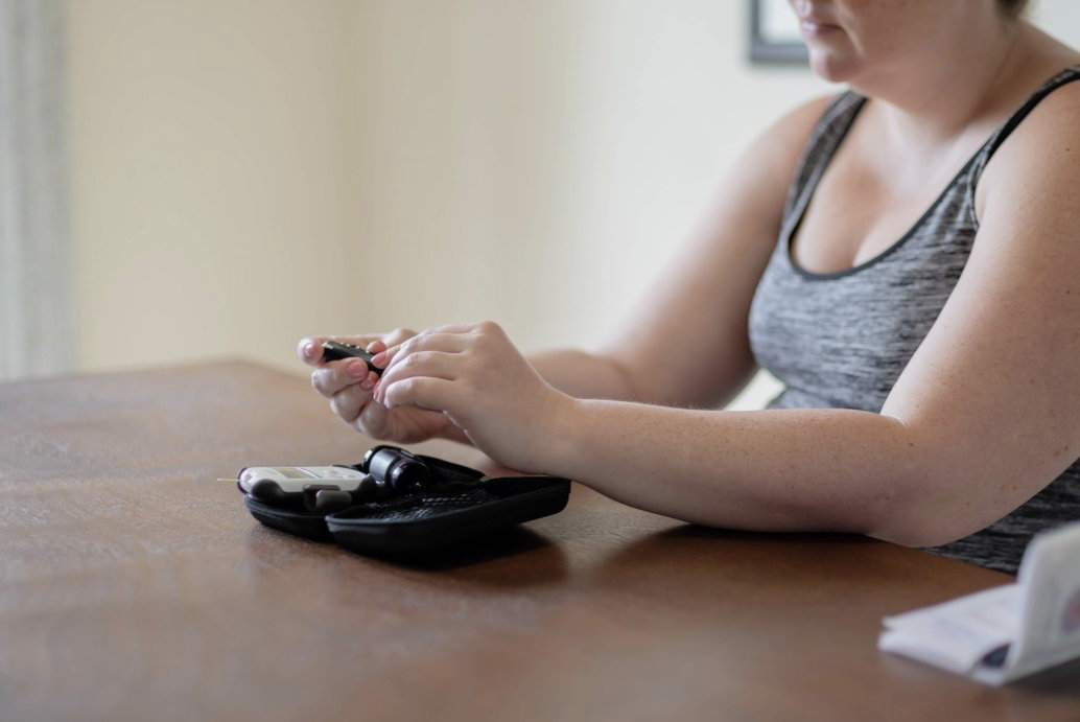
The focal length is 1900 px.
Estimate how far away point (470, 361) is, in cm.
110.4
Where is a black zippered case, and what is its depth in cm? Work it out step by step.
Location: (425, 510)
Opposite edges: (254, 516), (568, 494)
Apparent size = sqrt((568 - 254)**2 + (516 - 494)**2) = 315 px
Real size ~ 17.5 cm
Depth = focal length * real size / apparent size = 1900 * 17.5 / 315 = 105.6 cm
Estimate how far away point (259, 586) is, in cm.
100.3
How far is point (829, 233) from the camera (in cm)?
144.3
